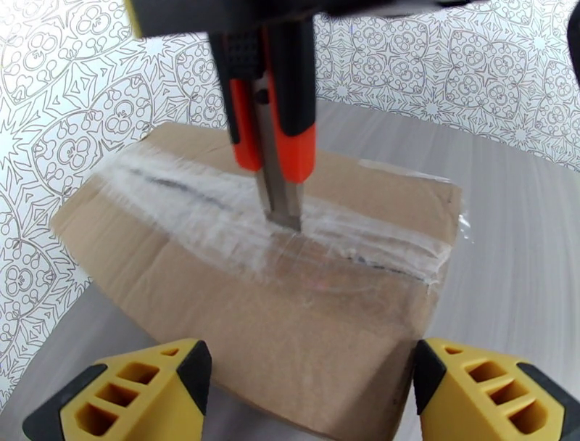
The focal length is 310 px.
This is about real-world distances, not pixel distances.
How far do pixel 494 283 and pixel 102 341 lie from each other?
435 millimetres

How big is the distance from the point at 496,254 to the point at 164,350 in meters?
0.35

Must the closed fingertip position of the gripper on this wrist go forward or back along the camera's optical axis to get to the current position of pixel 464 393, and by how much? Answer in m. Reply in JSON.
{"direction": "back", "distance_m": 0.035}

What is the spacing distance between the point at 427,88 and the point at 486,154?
19.8cm

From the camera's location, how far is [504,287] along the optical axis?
27.3cm

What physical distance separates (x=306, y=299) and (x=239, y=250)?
37mm

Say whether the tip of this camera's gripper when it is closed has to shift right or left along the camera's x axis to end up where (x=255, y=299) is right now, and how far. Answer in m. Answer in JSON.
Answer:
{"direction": "left", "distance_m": 0.021}

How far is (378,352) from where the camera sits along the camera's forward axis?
0.302 feet

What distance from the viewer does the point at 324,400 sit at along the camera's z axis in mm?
81

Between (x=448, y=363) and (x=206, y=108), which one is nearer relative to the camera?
(x=448, y=363)

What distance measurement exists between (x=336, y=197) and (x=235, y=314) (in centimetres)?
7.5

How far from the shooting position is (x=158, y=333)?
100 millimetres

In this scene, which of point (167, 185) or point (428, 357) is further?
point (167, 185)

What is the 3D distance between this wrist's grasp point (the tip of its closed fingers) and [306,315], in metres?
0.02

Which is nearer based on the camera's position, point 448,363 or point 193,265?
point 448,363

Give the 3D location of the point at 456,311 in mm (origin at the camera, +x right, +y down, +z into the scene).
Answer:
(147, 99, 263)

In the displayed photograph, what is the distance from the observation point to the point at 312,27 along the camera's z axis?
72 mm

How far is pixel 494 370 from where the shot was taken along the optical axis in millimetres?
64

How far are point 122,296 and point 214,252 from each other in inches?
1.92

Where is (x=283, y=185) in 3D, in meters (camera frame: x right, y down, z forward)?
(-0.009, -0.009, 0.113)

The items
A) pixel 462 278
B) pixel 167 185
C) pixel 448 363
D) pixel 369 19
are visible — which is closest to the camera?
pixel 448 363

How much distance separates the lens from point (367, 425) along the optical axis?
0.241 ft

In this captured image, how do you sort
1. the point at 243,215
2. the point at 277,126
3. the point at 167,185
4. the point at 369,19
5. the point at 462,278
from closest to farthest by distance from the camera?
the point at 277,126, the point at 243,215, the point at 167,185, the point at 462,278, the point at 369,19

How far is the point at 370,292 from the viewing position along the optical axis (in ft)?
0.36

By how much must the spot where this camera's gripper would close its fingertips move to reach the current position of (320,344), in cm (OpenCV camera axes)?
(0.2, -0.4, 0.5)

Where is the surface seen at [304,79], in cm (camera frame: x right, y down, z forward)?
(-0.1, -3.7, 8.0)

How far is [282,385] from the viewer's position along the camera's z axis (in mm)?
85
